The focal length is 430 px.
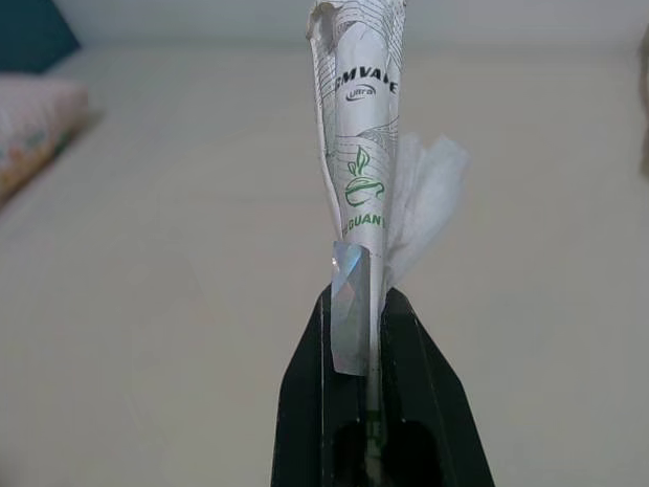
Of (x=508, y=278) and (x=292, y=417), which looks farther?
(x=508, y=278)

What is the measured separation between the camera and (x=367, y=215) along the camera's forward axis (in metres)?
0.101

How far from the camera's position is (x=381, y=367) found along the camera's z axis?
77mm

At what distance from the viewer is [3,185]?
2.368ft

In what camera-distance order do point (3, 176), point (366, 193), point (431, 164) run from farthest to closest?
point (3, 176) > point (431, 164) > point (366, 193)

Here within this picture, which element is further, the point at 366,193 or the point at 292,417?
the point at 366,193

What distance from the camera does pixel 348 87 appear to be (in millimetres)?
122

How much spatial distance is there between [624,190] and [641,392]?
0.255 metres

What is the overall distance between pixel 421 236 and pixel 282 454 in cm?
7.2

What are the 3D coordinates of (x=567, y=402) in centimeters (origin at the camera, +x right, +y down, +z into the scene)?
(20.4, 13.3, 35.7)

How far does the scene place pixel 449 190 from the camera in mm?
129

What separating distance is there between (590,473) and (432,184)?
1.052 ft

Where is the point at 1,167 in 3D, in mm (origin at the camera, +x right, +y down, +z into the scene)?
(-542, -128, 707)

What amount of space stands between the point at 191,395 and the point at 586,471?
1.131ft

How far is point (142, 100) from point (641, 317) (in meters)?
0.909

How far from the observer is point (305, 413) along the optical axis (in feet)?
0.221

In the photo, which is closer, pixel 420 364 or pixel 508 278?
pixel 420 364

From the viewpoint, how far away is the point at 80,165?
76.7 cm

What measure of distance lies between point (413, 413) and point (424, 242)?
61 millimetres

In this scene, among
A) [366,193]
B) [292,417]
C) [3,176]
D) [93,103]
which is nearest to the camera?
[292,417]

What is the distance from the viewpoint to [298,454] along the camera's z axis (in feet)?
0.205

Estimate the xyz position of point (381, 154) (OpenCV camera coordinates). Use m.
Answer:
(0.015, -0.023, 0.112)

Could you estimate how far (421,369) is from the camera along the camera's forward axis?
0.071 metres
